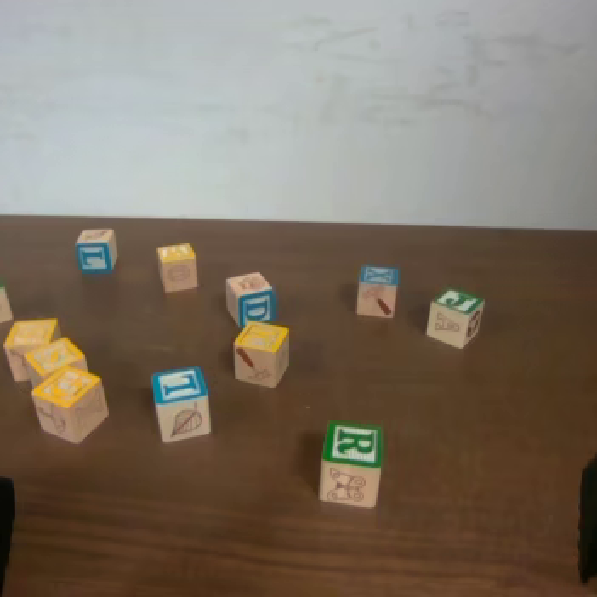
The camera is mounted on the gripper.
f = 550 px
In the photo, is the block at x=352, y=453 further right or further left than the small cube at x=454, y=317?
left

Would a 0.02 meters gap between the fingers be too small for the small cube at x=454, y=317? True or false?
true

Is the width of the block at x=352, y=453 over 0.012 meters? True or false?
true

